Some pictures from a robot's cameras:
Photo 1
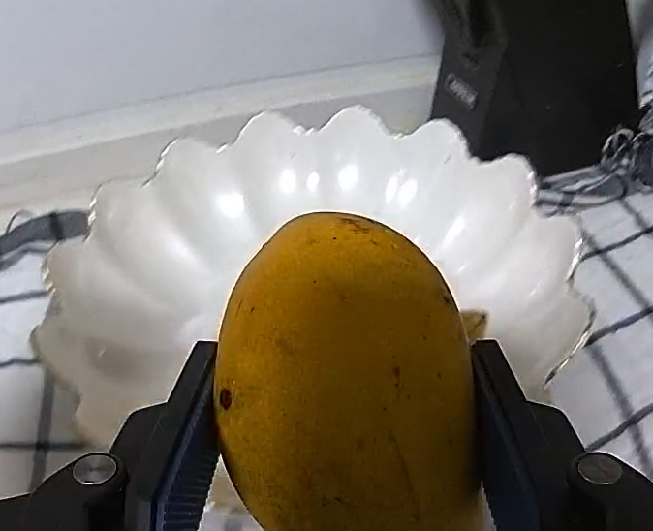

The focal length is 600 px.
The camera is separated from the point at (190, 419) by 94 millimetres.
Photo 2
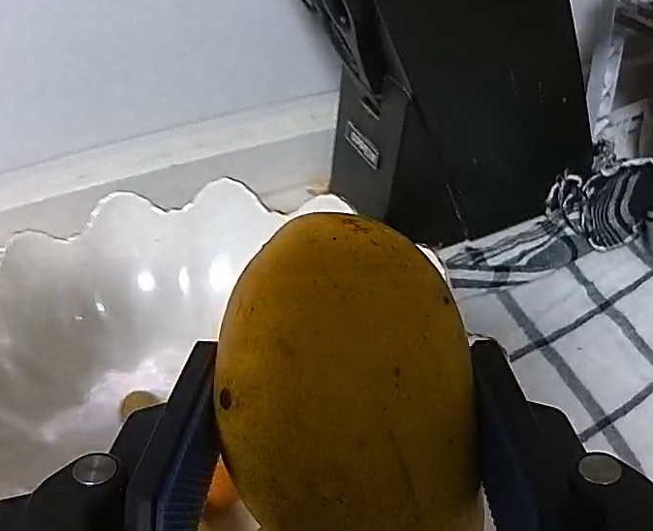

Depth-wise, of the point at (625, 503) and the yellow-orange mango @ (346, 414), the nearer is the point at (625, 503).
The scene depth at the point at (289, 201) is 424 millimetres.
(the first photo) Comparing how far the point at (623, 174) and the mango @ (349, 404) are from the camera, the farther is the point at (623, 174).
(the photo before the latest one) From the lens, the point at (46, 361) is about 257 millimetres away.
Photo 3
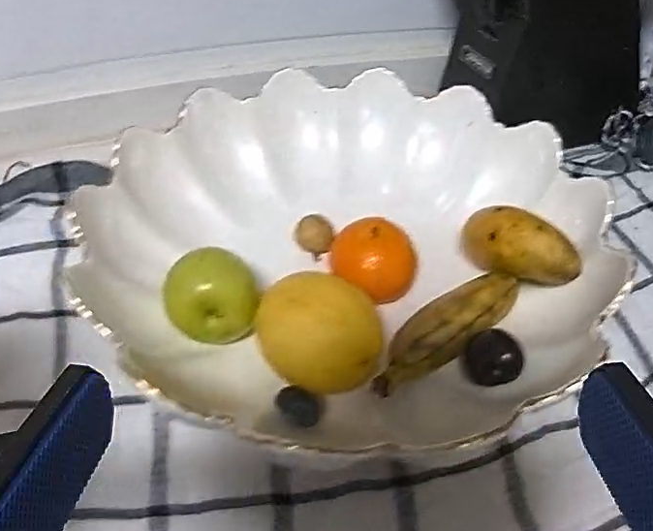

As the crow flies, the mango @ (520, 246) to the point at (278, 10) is 278 millimetres.
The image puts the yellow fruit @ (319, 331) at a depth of 255 millimetres.
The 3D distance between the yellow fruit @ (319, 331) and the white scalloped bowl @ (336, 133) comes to 184 millimetres.
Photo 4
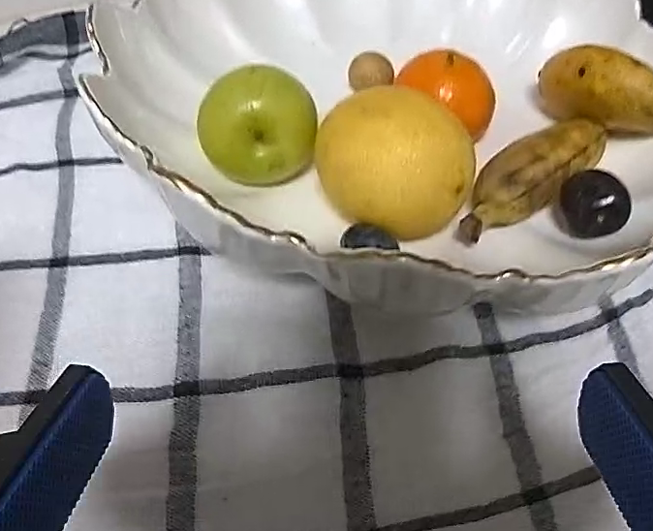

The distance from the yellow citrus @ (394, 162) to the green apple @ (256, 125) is 57 millimetres.
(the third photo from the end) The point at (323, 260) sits 108 millimetres from the camera.
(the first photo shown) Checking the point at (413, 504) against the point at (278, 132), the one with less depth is the point at (413, 504).
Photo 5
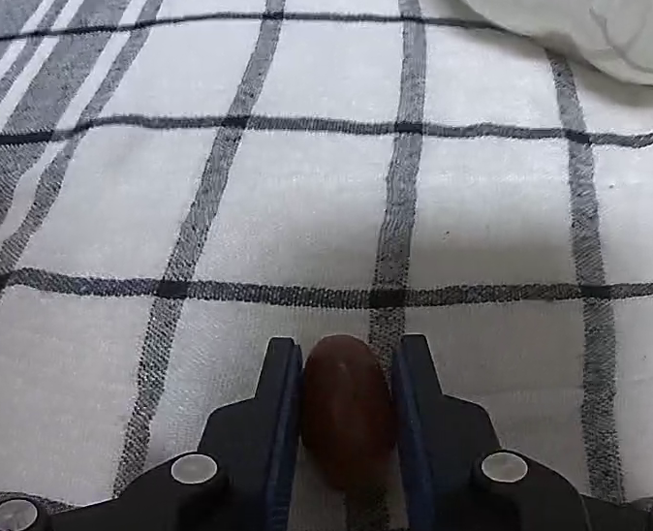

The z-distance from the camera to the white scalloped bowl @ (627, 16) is 135 millimetres.
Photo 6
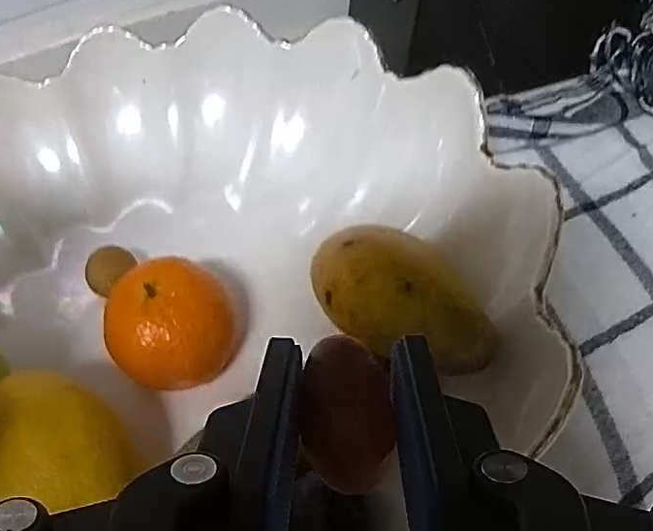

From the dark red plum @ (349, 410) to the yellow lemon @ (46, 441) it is 94 millimetres.
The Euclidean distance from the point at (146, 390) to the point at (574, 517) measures 180 millimetres.
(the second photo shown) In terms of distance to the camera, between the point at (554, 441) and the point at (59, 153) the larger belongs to the point at (59, 153).
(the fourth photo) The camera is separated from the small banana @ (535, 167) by 224 millimetres.
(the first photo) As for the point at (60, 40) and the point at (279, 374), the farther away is the point at (60, 40).
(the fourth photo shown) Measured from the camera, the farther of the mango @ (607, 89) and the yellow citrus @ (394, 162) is the mango.
